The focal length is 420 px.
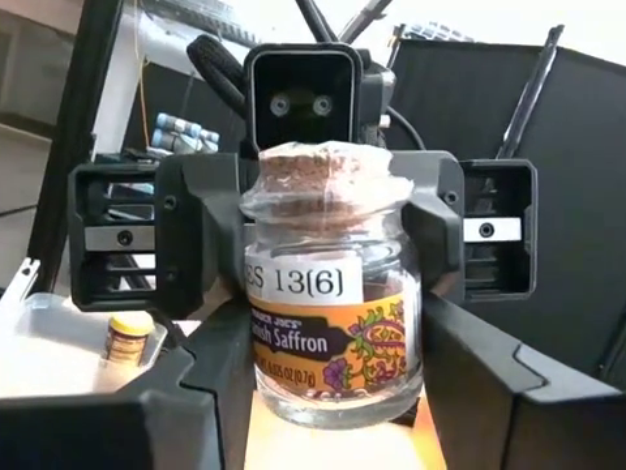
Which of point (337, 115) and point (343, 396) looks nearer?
point (343, 396)

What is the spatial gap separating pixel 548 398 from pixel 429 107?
1.470 m

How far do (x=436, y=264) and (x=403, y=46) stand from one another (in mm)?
1535

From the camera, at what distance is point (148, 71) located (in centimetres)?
393.8

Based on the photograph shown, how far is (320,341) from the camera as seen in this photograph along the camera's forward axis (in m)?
0.084

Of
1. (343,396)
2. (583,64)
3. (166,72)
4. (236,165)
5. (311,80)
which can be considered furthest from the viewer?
(166,72)

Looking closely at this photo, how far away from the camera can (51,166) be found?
1.735ft

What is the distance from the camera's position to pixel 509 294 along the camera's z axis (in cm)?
17.6

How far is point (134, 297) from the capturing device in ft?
0.529

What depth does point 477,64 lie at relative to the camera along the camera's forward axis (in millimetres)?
1336

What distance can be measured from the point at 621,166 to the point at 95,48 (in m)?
1.411

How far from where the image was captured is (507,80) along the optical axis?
51.08 inches

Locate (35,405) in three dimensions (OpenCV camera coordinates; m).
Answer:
(-0.023, 0.014, 0.034)

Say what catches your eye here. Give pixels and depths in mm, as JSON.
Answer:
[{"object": "jar", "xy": [330, 294], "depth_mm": 82}]

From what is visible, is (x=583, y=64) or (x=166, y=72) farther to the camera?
(x=166, y=72)

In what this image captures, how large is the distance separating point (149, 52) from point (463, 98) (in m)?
3.721

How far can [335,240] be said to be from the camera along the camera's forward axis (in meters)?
0.084

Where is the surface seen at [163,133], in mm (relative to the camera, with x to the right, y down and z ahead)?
(-896, -604, 2484)
